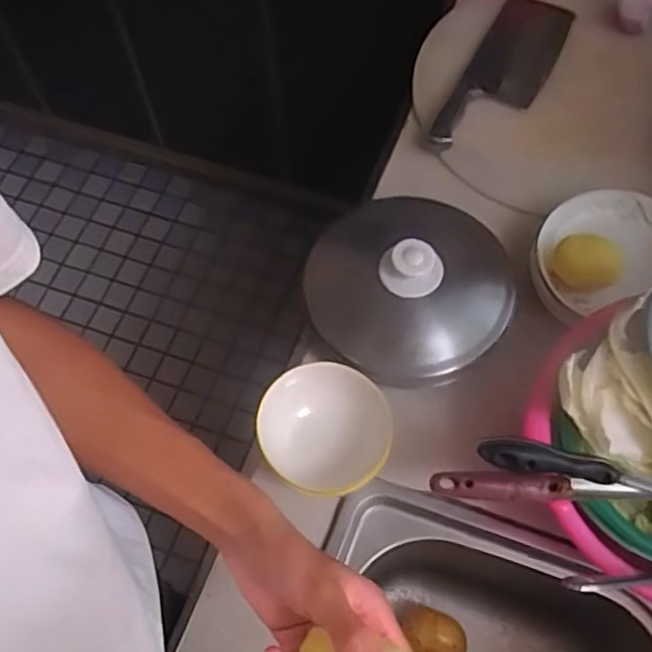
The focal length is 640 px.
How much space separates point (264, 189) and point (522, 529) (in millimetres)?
1294

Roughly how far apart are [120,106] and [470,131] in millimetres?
1133

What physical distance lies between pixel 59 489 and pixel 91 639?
0.12 meters

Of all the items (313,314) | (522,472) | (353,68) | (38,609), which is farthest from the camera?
(353,68)

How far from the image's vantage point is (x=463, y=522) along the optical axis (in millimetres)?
639

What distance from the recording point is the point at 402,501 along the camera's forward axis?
25.42 inches

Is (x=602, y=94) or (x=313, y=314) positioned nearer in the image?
(x=313, y=314)

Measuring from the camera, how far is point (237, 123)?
167.1cm

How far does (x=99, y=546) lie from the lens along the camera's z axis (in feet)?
1.36

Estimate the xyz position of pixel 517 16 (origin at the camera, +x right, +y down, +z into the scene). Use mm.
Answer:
(260, -408, 946)

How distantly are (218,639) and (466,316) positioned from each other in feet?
1.44

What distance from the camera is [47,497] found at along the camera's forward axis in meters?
0.36

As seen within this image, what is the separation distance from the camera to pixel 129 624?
1.413ft

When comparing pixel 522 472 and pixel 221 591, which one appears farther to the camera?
pixel 221 591

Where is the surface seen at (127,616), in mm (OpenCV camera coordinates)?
(-144, 210, 430)

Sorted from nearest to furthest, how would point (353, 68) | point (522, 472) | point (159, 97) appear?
point (522, 472), point (353, 68), point (159, 97)

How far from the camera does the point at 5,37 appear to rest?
1.59 metres

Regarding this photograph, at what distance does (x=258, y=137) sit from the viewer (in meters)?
1.69

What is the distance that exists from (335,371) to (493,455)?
0.589ft

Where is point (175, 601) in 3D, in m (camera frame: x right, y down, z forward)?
(-0.153, 0.280, 0.607)

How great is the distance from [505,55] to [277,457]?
24.50 inches

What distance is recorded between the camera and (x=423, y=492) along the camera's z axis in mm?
651

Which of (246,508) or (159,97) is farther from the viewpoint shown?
(159,97)
